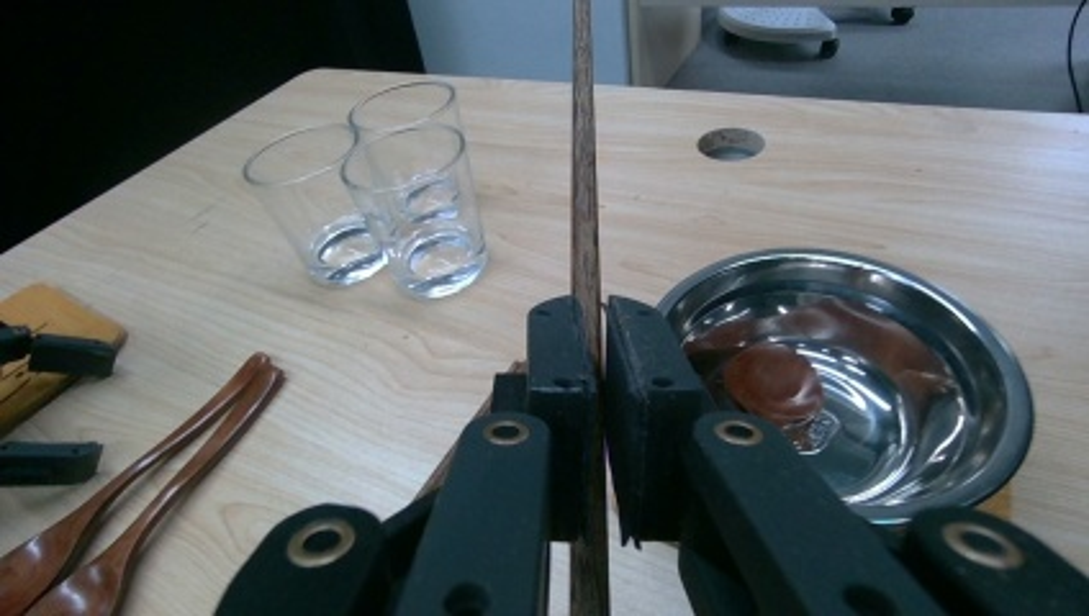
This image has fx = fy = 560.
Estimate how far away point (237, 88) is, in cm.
145.4
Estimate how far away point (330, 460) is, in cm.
27.9
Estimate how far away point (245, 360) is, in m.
0.341
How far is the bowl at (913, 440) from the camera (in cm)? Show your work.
Physical size ~ 13.0 cm
Opposite edges: (733, 256), (1000, 486)
Size in pixels = sqrt((1000 - 733)**2 + (486 - 256)**2) = 352 px
Depth = focal length * physical size / size in pixels = 560 * 13.0 / 352 = 20.7 cm
